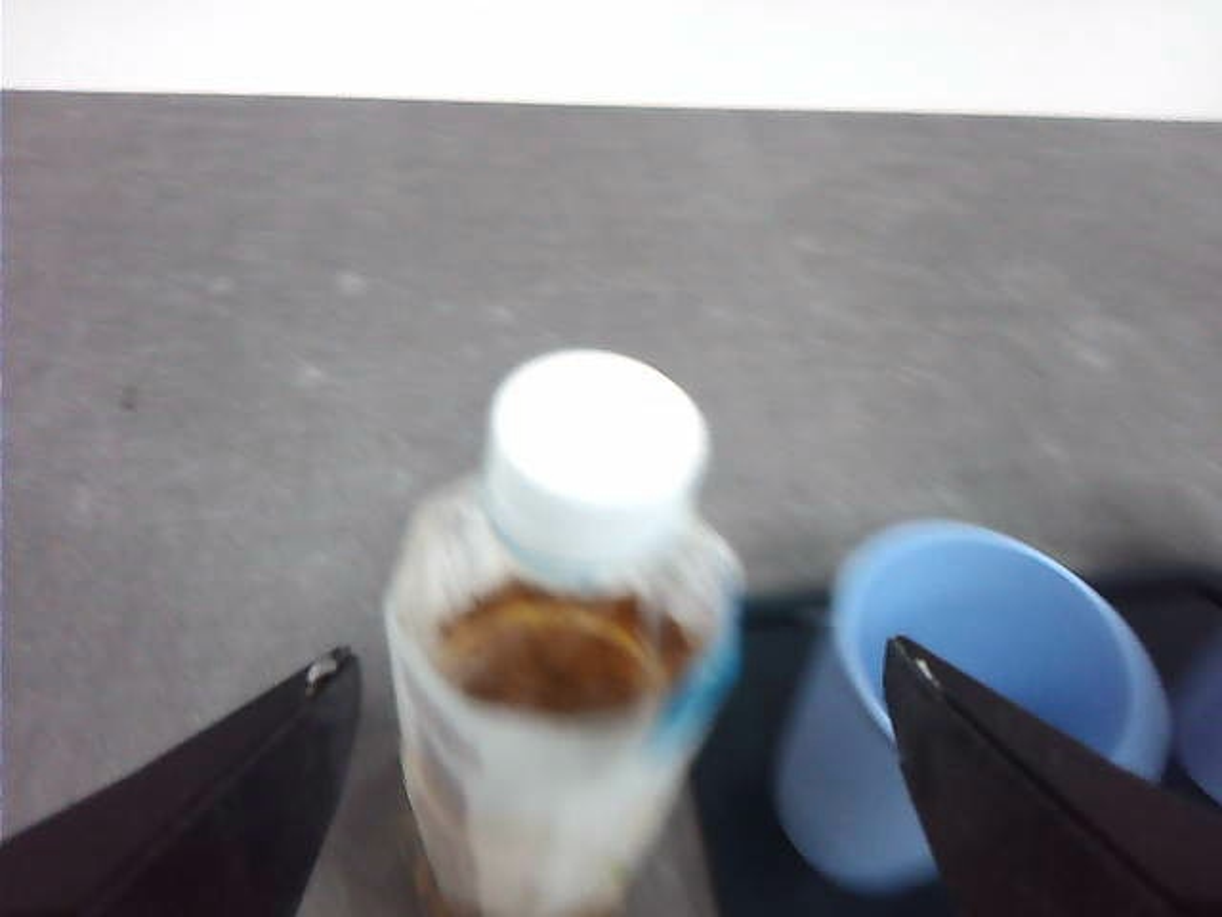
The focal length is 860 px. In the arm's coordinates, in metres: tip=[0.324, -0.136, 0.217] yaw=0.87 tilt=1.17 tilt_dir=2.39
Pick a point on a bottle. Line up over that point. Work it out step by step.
Bottle: at (575, 633)
Where the gripper would land: (617, 738)
Gap right in the picture ≈ -0.008 m
Gap up in the picture ≈ 0.010 m
Picture right, in the arm's axes = (cos(yaw), sin(yaw)) = (cos(0.87), sin(0.87)) = (0.645, 0.764)
Picture up, in the arm's axes = (-sin(yaw), cos(yaw)) = (-0.764, 0.645)
Move = gap right * picture right + gap up * picture up = -0.008 * (0.645, 0.764) + 0.010 * (-0.764, 0.645) = (-0.013, 0.000) m
Goal = tip + move = (0.324, -0.136) + (-0.013, 0.000) = (0.311, -0.136) m
Length of the move = sqrt((-0.013)^2 + 0.000^2) = 0.013 m
Lined up to begin with (within 0.02 m)? 0.013 < 0.02, so yes
